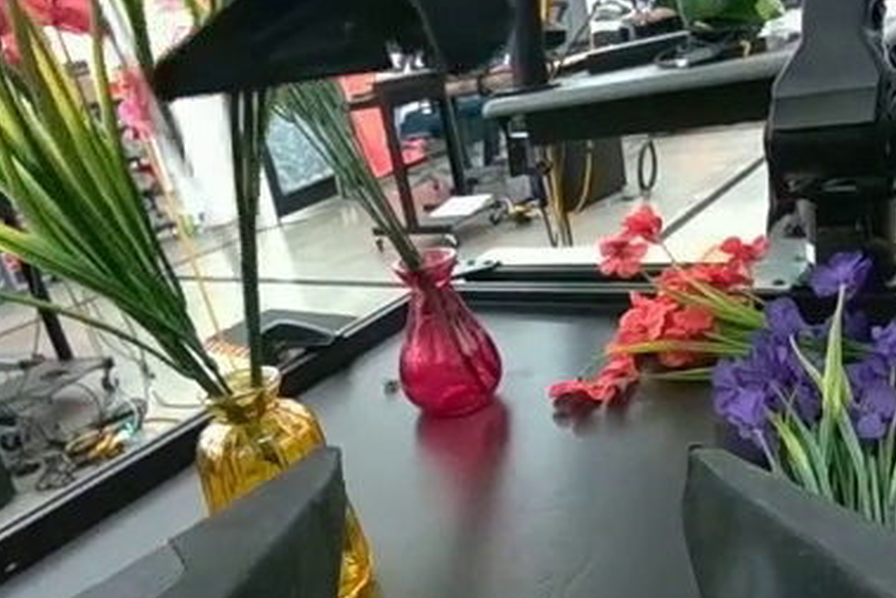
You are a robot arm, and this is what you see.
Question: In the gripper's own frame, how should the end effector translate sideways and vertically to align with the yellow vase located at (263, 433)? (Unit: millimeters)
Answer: left by 87 millimeters / down by 89 millimeters

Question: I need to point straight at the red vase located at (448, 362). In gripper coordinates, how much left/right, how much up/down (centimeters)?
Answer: left by 1.1 centimeters / down by 12.4 centimeters

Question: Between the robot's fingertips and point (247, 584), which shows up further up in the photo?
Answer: the robot's fingertips

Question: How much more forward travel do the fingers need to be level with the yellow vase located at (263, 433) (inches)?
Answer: 7.6 inches

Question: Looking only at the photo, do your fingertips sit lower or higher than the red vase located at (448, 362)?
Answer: lower

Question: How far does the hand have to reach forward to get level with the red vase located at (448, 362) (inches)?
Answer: 14.3 inches

